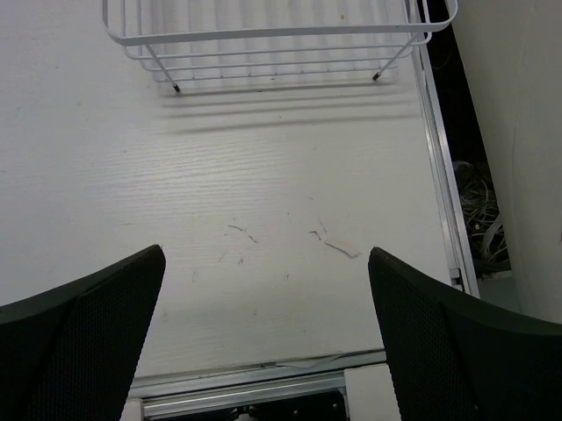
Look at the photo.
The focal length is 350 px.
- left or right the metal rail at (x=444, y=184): right
